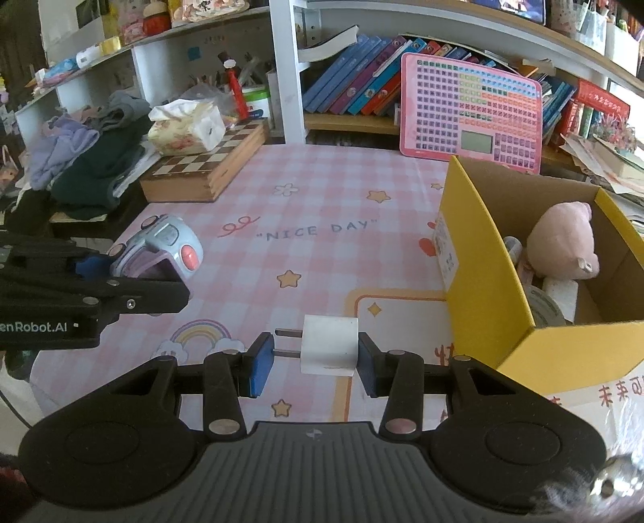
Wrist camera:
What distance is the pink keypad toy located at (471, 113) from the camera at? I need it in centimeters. 47.4 cm
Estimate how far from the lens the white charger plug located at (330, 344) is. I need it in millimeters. 131 mm
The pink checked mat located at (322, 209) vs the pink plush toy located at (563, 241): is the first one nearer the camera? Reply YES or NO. NO
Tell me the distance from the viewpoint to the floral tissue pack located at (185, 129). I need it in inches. 17.3 in
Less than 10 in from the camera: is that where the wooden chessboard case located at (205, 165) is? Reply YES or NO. NO
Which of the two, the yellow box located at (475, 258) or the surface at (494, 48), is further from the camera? the surface at (494, 48)
